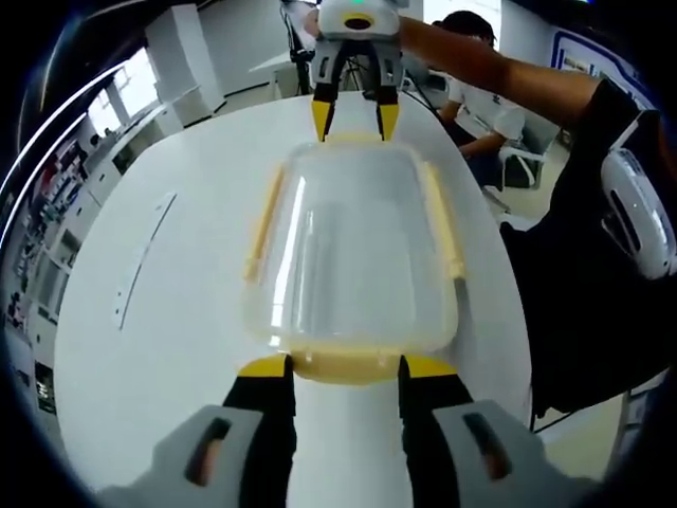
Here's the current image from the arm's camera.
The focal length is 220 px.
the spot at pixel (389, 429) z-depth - 148 mm
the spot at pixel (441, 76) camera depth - 1407 mm
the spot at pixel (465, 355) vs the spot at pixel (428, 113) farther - The spot at pixel (428, 113)
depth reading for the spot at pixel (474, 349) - 176 mm
